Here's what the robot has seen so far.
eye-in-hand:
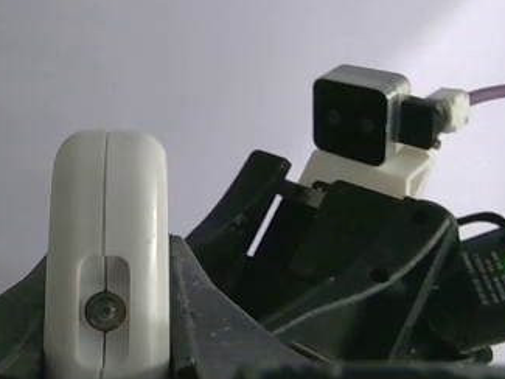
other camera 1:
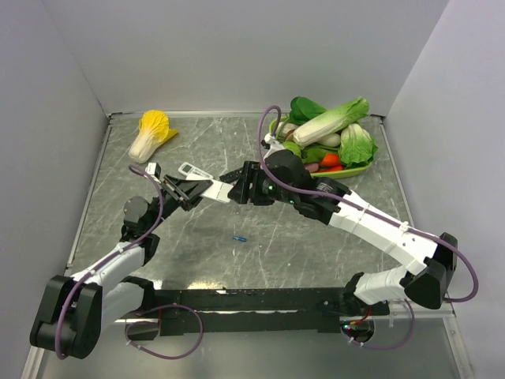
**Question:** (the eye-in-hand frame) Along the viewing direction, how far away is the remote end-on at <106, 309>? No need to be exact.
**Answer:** About 7 centimetres

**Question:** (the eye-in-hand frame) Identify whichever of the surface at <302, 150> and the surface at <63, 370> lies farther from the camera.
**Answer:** The surface at <302, 150>

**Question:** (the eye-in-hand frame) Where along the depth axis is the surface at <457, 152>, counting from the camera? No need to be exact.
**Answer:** About 97 centimetres

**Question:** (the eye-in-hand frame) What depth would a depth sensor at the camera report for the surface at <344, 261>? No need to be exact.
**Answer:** About 28 centimetres

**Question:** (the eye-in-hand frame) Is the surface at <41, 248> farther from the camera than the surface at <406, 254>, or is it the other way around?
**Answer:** The surface at <41, 248>

